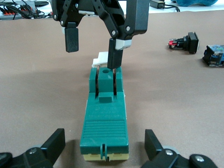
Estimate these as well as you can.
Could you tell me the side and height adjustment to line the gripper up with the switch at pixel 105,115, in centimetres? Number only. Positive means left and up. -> [-0.3, 3.4]
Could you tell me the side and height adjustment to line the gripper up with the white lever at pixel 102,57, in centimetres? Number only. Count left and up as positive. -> [0.6, 9.9]
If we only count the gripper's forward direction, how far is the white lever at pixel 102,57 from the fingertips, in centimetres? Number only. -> 3.8
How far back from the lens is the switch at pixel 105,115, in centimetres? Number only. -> 13.6
